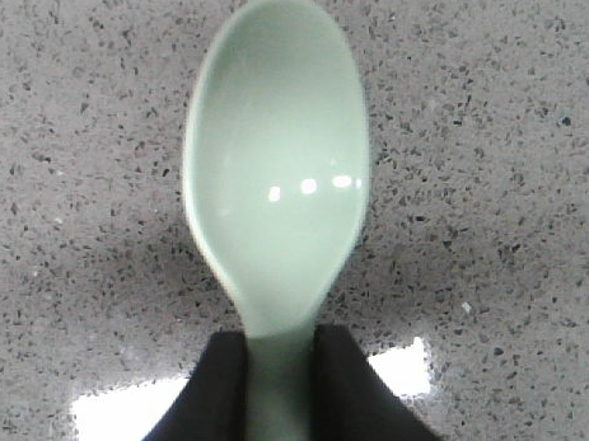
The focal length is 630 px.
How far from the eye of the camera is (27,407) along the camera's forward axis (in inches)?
8.24

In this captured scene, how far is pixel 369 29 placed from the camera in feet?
0.719

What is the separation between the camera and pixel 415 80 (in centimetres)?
21.9

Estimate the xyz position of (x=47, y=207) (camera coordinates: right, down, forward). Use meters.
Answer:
(-0.084, -0.004, 0.212)

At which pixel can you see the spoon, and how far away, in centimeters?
(277, 177), 11.0 centimeters

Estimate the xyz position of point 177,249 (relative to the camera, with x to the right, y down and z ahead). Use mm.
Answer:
(-40, 10, 213)

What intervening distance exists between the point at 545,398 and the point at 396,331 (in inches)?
2.12

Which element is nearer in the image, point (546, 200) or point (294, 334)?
point (294, 334)

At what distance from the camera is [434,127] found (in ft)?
0.716

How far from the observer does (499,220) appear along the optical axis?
0.714 feet

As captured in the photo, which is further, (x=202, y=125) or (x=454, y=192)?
(x=454, y=192)

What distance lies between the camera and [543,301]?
0.217m

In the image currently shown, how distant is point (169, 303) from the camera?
0.212 meters

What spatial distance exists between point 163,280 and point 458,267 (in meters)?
0.100

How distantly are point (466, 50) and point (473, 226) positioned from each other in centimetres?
6.1

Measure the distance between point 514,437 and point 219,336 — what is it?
14.5 cm

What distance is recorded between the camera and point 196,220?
112 mm
